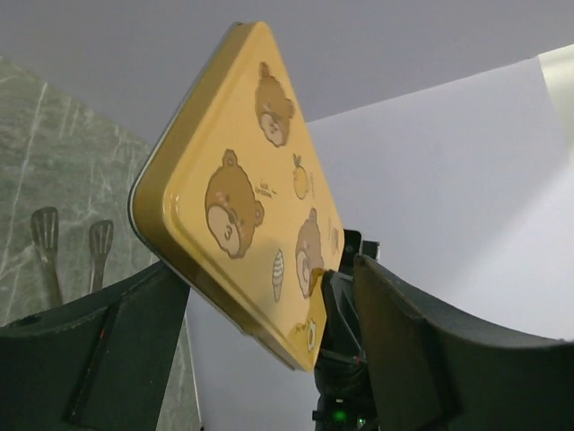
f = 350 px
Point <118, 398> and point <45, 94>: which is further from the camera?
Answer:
Point <45, 94>.
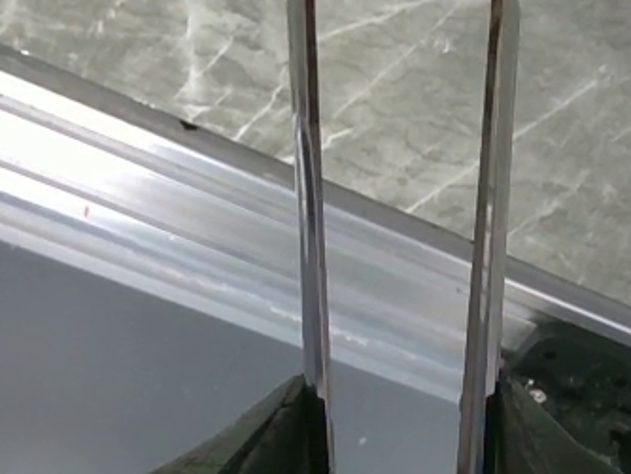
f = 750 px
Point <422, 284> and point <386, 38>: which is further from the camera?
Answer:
Point <422, 284>.
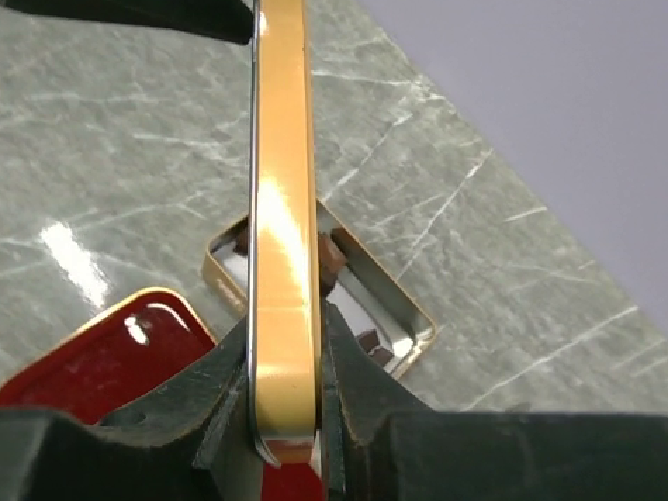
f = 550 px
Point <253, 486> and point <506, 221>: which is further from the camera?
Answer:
Point <506, 221>.
